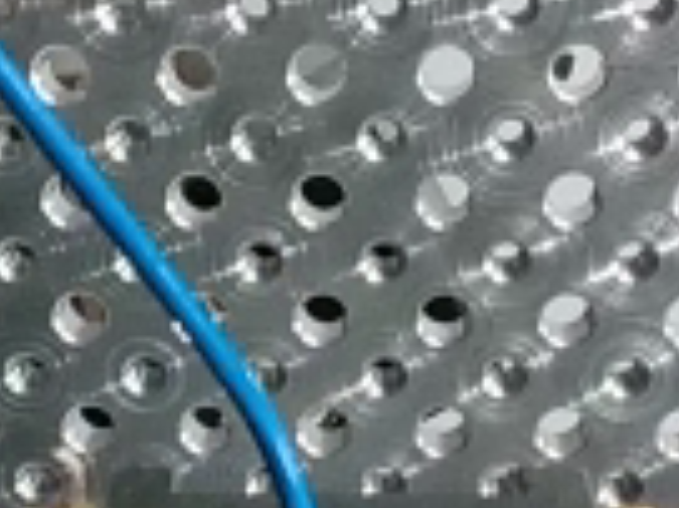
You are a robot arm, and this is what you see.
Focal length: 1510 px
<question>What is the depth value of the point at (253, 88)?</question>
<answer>The camera is 23.7 cm from the point at (253, 88).</answer>
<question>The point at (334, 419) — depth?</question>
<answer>Around 25.6 cm.</answer>
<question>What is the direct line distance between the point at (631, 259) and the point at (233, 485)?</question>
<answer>About 7.7 cm, straight-line.</answer>
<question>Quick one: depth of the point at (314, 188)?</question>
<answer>The depth is 24.4 cm.</answer>
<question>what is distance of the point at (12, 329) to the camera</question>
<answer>Its depth is about 25.1 cm.</answer>
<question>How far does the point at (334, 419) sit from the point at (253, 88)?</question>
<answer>Close to 5.9 cm.</answer>
